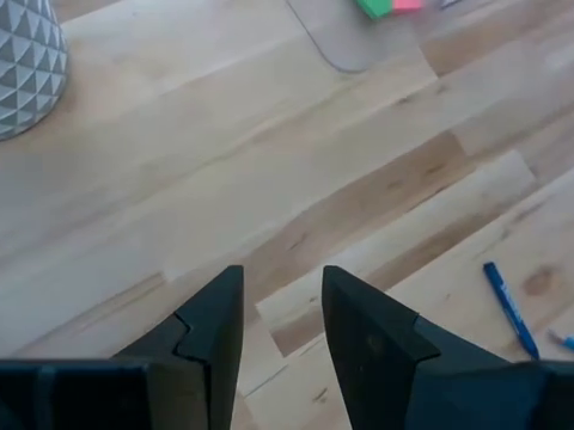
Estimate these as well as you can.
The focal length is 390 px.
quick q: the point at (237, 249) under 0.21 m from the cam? No.
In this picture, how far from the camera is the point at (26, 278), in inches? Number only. 10.0
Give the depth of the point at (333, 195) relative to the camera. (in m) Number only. 0.321
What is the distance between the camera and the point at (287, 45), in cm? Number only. 33.8
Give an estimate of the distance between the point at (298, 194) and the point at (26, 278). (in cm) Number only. 20.9
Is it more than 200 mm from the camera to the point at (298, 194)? Yes.
